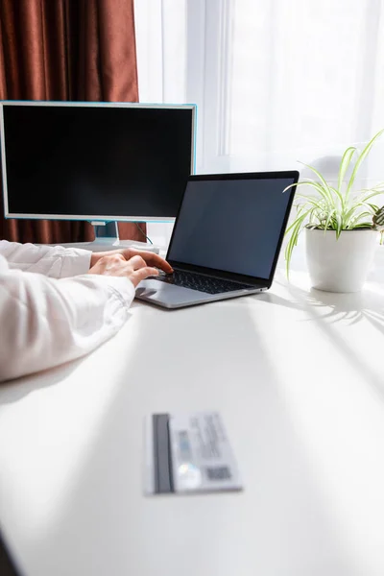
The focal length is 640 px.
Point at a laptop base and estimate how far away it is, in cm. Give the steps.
Pixel: (182, 295)
Opposite edges: (136, 294), (264, 291)
Span in pixels = sqrt((264 - 136)^2 + (294 - 291)^2) = 128 px
Physical span ≈ 21.6 cm
Depth = focal length * physical span / span in pixels = 640 * 21.6 / 128 = 108.0 cm
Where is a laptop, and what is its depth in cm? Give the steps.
Pixel: (223, 238)
Opposite edges: (161, 305), (286, 171)
Span in pixels = sqrt((286 - 161)^2 + (305 - 171)^2) = 183 px
Physical span ≈ 34.9 cm
Depth = focal length * physical span / span in pixels = 640 * 34.9 / 183 = 122.1 cm
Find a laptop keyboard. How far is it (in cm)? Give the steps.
Pixel: (201, 282)
Opposite edges: (156, 276), (252, 287)
Span in pixels = sqrt((252 - 156)^2 + (287 - 276)^2) = 97 px
Physical span ≈ 17.9 cm
Depth = focal length * physical span / span in pixels = 640 * 17.9 / 97 = 118.1 cm
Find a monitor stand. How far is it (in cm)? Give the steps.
Pixel: (109, 240)
Opposite edges: (60, 244), (158, 247)
Span in pixels = sqrt((158 - 60)^2 + (247 - 244)^2) = 98 px
Physical span ≈ 27.3 cm
Depth = focal length * physical span / span in pixels = 640 * 27.3 / 98 = 178.3 cm
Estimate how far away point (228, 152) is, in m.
1.90
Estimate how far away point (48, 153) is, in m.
1.67
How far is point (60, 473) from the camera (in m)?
0.64
